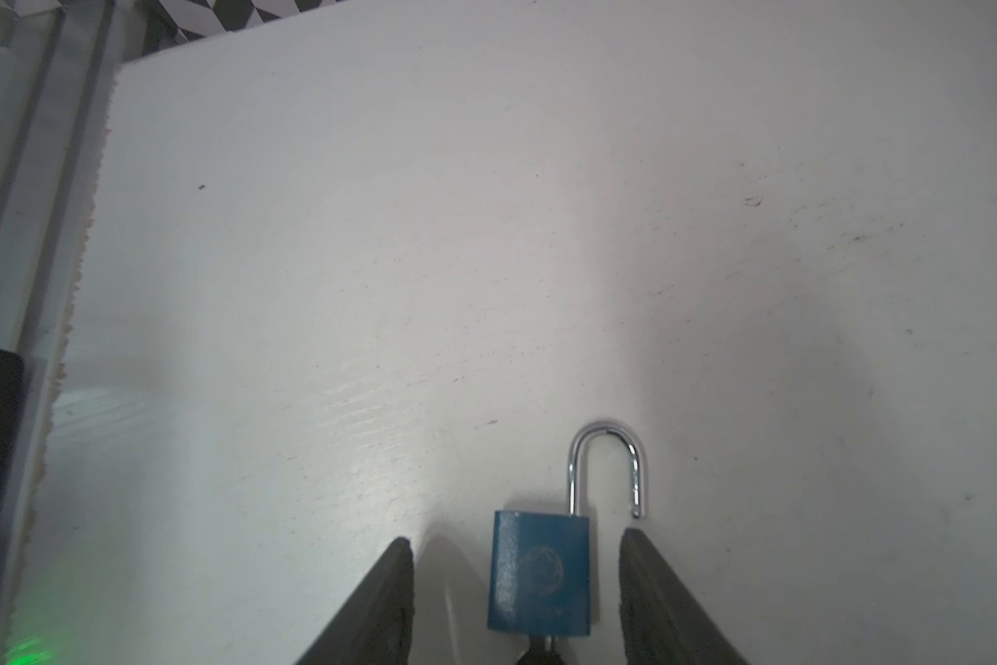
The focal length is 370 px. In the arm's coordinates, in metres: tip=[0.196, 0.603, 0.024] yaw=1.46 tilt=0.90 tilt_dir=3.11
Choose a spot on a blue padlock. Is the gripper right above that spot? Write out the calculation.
Blue padlock: pixel (540, 546)
Going straight down, the gripper lands at: (501, 563)
Error right in the picture ≈ 0.010 m
Error up in the picture ≈ 0.004 m
Picture right, in the arm's axes = (cos(yaw), sin(yaw)) = (cos(1.46), sin(1.46)) = (0.111, 0.994)
Picture up, in the arm's axes = (-sin(yaw), cos(yaw)) = (-0.994, 0.111)
Move = error right × picture right + error up × picture up = 0.010 × (0.111, 0.994) + 0.004 × (-0.994, 0.111) = (-0.003, 0.010) m
New position = tip + move = (0.196, 0.603) + (-0.003, 0.010) = (0.193, 0.613) m
Distance to move = √((-0.003)² + 0.010²) = 0.010 m
Lined up (within 0.02 m)? 0.010 < 0.02, so yes
